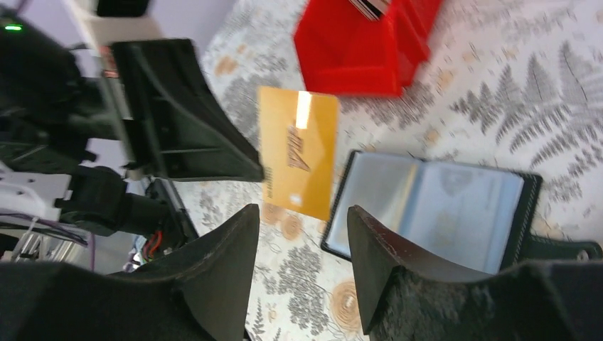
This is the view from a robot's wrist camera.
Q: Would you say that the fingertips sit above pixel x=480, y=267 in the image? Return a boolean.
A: True.
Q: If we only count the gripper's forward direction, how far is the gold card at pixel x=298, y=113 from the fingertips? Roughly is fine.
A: 6 centimetres.
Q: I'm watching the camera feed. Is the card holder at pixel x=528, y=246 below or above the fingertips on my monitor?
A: Below.
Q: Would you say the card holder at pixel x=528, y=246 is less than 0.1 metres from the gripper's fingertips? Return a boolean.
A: False
